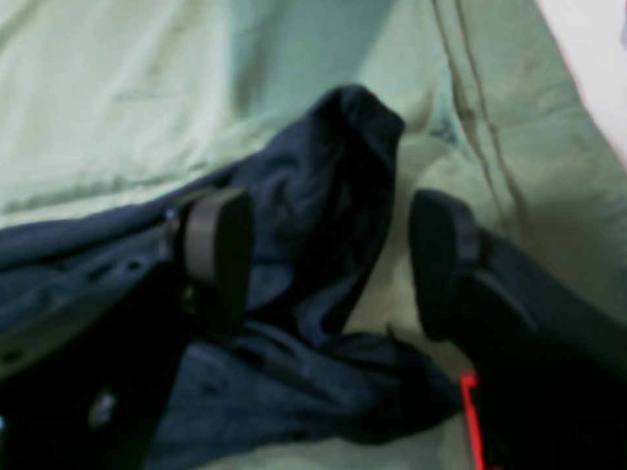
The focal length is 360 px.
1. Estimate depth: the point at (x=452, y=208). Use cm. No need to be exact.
8
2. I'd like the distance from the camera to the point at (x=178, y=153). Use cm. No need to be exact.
22
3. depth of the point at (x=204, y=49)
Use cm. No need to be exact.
24
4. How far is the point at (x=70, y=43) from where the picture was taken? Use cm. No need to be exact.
28
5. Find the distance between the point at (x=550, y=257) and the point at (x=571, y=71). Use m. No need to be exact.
0.10
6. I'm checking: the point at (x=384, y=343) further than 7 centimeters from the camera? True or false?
true
